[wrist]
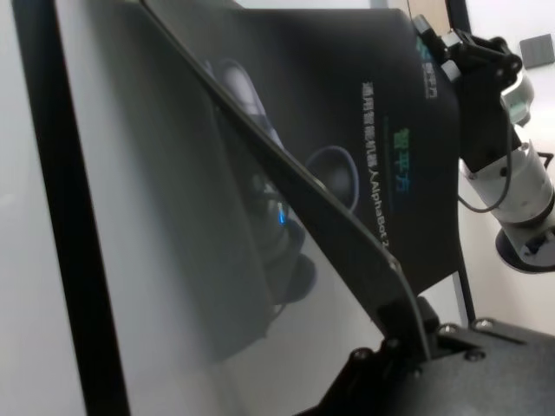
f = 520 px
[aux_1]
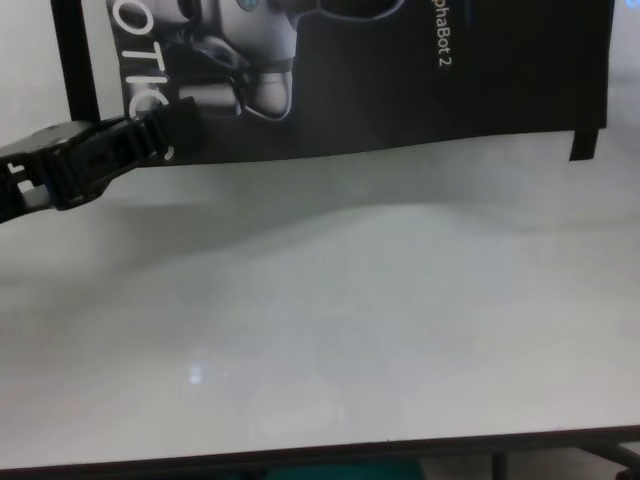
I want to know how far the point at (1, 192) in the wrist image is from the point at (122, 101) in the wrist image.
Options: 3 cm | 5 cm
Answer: 5 cm
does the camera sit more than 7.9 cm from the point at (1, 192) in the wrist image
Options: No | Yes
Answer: Yes
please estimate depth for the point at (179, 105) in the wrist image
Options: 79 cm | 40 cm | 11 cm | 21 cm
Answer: 21 cm
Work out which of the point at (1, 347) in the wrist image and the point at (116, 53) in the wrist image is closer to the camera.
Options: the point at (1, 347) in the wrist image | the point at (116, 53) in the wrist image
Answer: the point at (1, 347) in the wrist image
